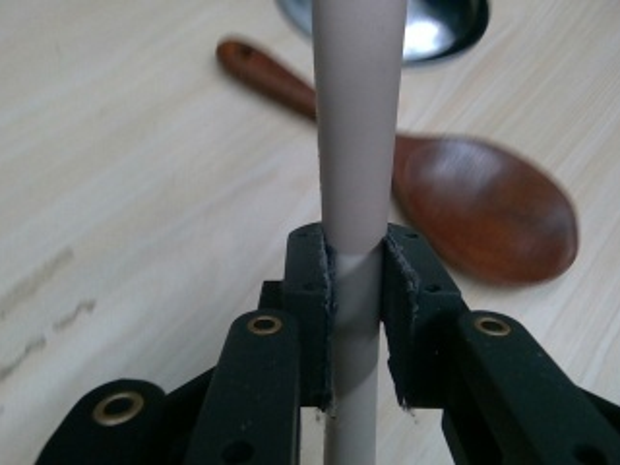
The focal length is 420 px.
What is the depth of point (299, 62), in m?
0.250
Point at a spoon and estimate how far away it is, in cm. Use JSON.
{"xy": [489, 208], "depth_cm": 20.9}
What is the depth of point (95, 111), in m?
0.220
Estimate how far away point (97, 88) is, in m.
0.227
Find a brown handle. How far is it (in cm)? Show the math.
Pixel: (248, 62)
Edges: (260, 92), (278, 62)
Size in pixels = √((278 − 260)² + (92 − 62)²) = 35 px
Real size ≈ 2.0 cm
Depth = focal length × real size / size in pixels = 420 × 2.0 / 35 = 24.0 cm
